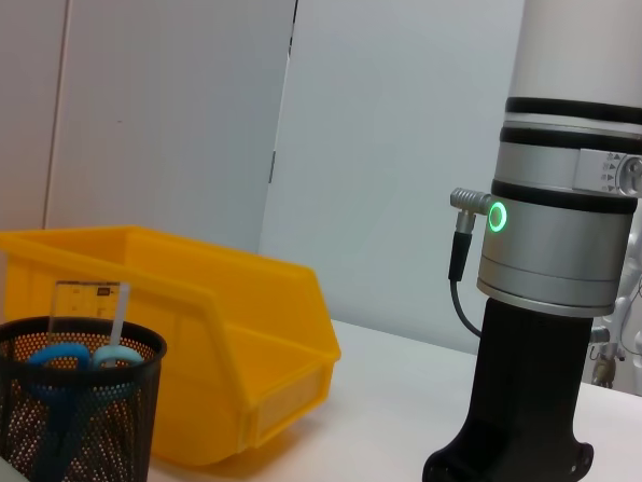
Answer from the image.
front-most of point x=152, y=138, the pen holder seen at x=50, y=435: The pen holder seen at x=50, y=435.
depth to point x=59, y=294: 0.276 metres.
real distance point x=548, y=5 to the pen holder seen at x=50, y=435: 0.276 metres.
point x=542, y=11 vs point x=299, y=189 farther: Point x=299, y=189.
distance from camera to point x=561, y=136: 0.251 metres.
